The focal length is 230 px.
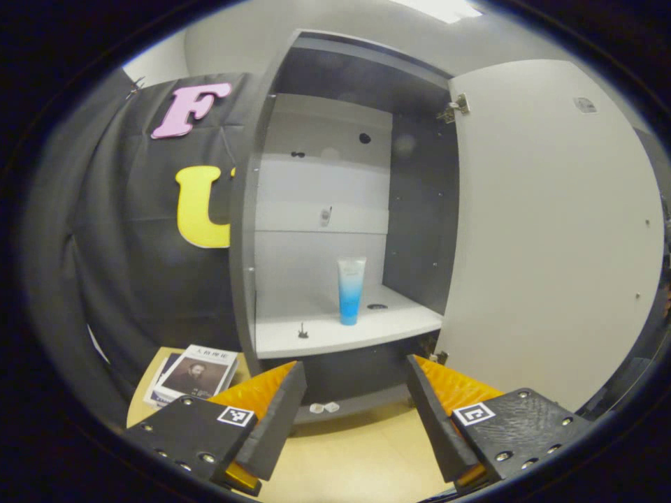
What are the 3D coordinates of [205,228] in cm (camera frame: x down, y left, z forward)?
(-9.7, 47.2, 70.5)

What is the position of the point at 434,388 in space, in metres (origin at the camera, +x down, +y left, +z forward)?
(0.089, -0.055, 0.096)

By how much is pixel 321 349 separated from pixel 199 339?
68.3 cm

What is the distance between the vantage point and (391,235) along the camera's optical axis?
0.68 m

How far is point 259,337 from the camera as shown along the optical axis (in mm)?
348

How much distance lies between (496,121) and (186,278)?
102.7cm

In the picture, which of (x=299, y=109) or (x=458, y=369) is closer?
(x=458, y=369)

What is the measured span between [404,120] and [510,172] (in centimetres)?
45.3

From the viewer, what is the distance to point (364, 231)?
0.68 metres

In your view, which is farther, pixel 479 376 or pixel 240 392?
pixel 479 376

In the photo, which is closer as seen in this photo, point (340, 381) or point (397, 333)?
point (397, 333)

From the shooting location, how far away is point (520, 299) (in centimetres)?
26.1

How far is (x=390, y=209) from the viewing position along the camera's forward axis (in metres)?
0.68

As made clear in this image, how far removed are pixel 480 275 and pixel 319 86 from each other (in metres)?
0.67

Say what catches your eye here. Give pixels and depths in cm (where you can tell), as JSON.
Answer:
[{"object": "blue-and-white tube", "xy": [350, 290], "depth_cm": 40.4}, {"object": "cabinet", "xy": [340, 209], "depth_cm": 64.5}, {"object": "counter", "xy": [354, 461]}, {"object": "pale shelf", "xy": [340, 335], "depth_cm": 37.7}]

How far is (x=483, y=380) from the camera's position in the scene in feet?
0.96

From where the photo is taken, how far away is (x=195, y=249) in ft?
2.28

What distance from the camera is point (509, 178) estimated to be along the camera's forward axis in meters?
0.28
